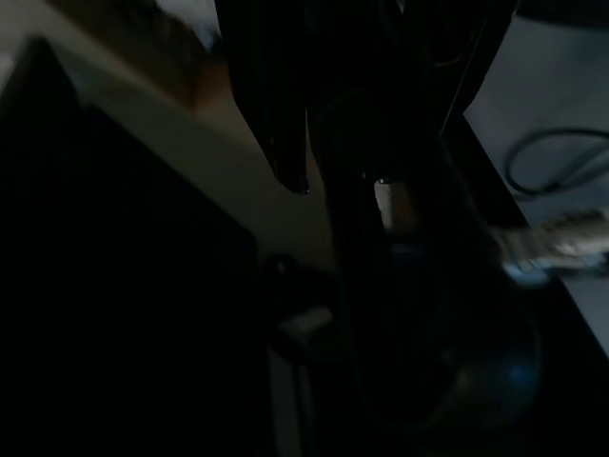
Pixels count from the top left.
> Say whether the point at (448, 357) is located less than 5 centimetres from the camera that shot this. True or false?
false
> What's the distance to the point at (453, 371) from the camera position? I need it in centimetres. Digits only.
7.0
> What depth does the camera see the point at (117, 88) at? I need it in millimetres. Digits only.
939
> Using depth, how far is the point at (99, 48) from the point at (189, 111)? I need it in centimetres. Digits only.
21.7
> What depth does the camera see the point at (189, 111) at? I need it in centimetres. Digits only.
86.1
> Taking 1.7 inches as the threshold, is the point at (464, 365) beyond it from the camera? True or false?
true
